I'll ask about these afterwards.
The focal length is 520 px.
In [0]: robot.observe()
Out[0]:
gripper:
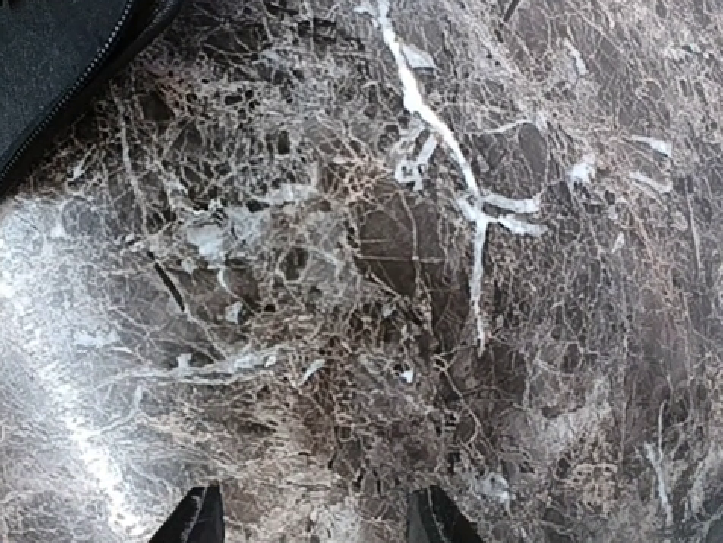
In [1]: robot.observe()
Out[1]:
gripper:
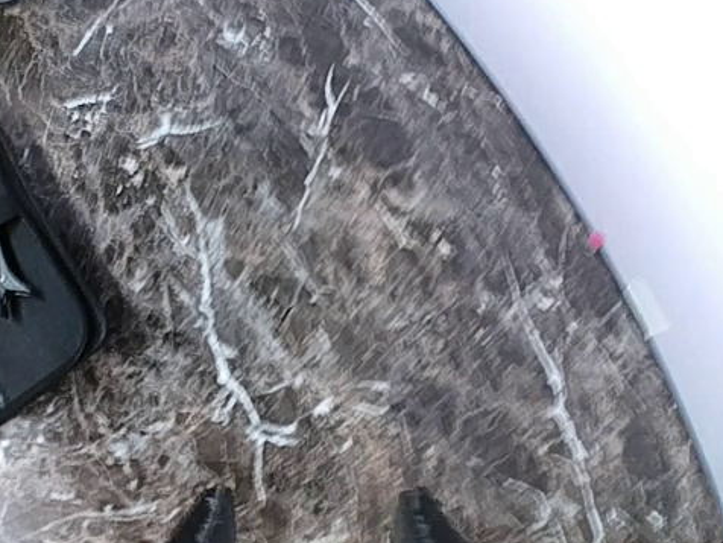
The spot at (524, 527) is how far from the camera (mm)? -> About 370 mm.
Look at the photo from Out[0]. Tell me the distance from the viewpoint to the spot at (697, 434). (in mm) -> About 191 mm.
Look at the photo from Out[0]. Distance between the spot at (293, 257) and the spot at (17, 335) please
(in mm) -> About 98 mm.
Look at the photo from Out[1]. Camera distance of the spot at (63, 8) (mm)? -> About 374 mm.
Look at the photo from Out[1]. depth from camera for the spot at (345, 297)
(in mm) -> About 380 mm.
